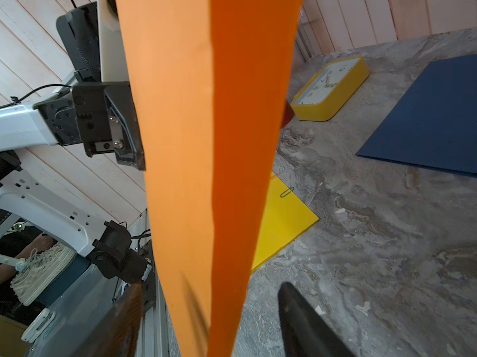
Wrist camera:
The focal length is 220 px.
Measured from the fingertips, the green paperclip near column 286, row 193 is 335mm away.
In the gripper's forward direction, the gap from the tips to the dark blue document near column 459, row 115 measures 228mm.
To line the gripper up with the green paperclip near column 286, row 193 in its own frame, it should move 135mm right and 123mm down.
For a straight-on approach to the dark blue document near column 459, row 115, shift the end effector 325mm right and 22mm up.
